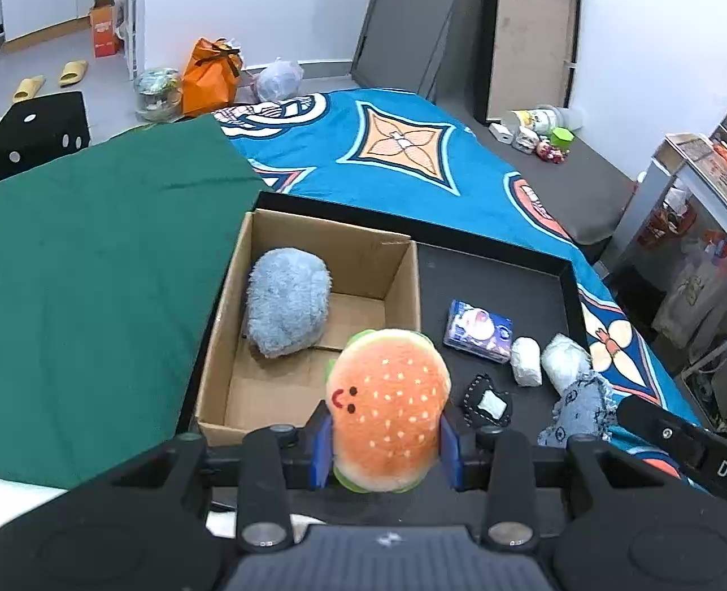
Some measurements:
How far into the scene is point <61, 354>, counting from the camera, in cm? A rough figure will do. 35 centimeters
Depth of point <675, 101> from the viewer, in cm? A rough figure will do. 71 centimeters
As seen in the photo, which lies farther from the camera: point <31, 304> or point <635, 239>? point <635, 239>
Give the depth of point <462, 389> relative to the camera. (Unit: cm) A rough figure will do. 42 centimeters
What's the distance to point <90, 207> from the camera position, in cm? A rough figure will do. 46 centimeters
